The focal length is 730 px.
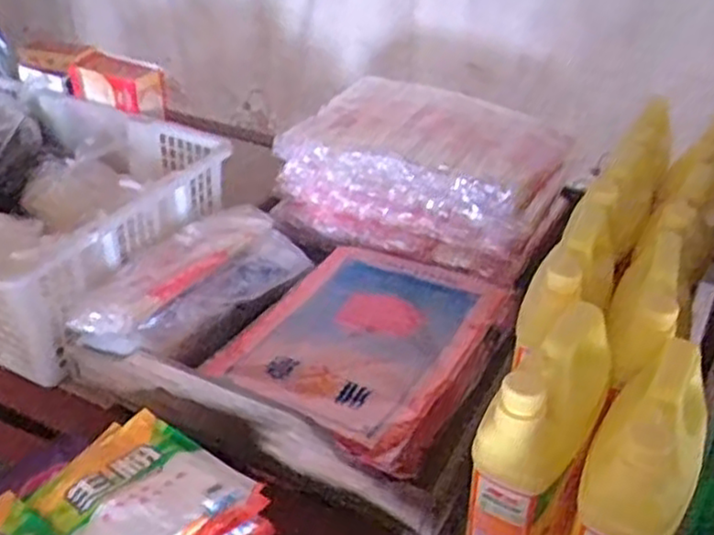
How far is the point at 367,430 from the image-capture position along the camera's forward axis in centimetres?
63.0

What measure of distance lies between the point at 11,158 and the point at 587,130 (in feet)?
3.167

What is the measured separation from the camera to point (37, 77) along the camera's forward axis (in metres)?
1.014

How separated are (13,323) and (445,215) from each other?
0.467 m

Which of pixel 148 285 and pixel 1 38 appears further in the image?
pixel 1 38

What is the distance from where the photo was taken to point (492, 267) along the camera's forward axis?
0.817 metres

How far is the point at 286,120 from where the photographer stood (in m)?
1.791

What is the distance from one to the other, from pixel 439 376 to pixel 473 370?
0.125 ft

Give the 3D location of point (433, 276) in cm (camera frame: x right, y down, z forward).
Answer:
(8.6, 1.0, 81.8)

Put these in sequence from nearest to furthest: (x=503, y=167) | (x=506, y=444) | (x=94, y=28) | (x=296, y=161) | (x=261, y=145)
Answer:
(x=506, y=444), (x=503, y=167), (x=296, y=161), (x=261, y=145), (x=94, y=28)

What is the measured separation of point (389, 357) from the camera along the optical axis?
0.723 metres

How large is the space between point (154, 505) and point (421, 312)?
33.6 centimetres

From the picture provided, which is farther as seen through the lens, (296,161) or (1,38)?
(1,38)

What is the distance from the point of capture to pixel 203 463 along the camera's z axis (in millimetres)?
598

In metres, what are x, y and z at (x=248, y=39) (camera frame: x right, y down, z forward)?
(-0.256, -0.540, 1.733)

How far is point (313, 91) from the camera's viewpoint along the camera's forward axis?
5.475ft

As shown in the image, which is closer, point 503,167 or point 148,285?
point 148,285

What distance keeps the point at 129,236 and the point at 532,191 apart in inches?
17.63

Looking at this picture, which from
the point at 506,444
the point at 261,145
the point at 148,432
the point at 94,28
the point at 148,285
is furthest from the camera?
the point at 94,28

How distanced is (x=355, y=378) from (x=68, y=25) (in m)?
1.613

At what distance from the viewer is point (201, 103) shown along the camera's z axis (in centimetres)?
175.5

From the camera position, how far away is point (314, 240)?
3.045 feet

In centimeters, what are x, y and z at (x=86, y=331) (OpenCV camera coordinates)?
(-27.0, 6.4, 73.1)
